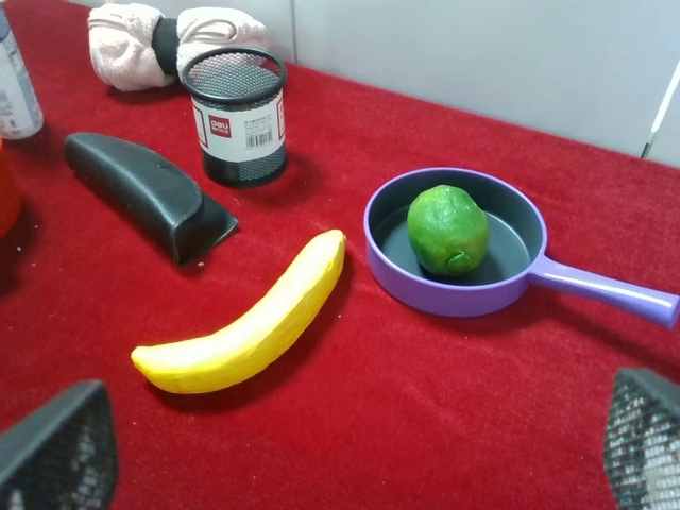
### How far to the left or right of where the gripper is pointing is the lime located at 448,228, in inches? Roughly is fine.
Should be 3 inches to the right.

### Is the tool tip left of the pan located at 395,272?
Yep.

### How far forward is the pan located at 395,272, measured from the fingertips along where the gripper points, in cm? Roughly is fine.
35 centimetres more.

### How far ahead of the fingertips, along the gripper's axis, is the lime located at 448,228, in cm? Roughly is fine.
35 centimetres in the pointing direction.

